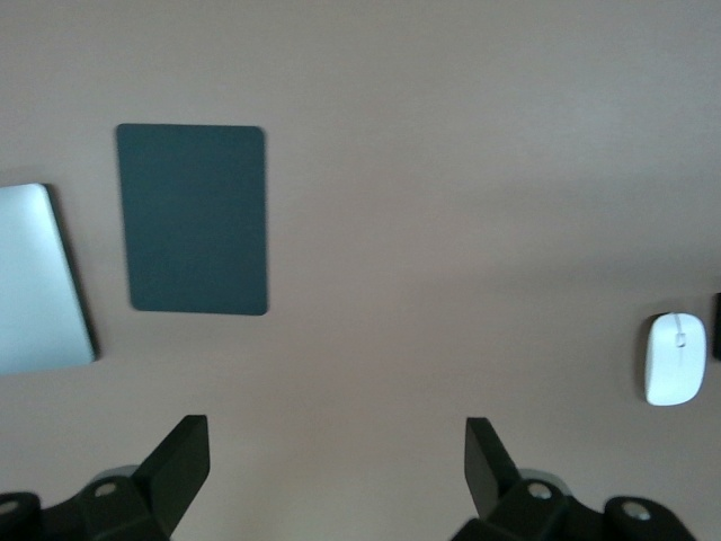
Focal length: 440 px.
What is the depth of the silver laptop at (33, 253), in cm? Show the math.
True size ≈ 21.5 cm
Edges: (26, 185), (47, 368)
Size in pixels = √((47 - 26)² + (368 - 185)²) = 184 px
Distance = focal length · true size / size in pixels = 440 · 21.5 / 184 = 51.4 cm
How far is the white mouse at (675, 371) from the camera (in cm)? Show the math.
True size ≈ 10.7 cm
Edges: (675, 313), (675, 404)
Size in pixels = 404 - 313 = 91 px
Distance = focal length · true size / size in pixels = 440 · 10.7 / 91 = 51.7 cm
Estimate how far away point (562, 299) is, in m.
0.49
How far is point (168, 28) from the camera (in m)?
0.44
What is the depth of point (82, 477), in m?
0.56
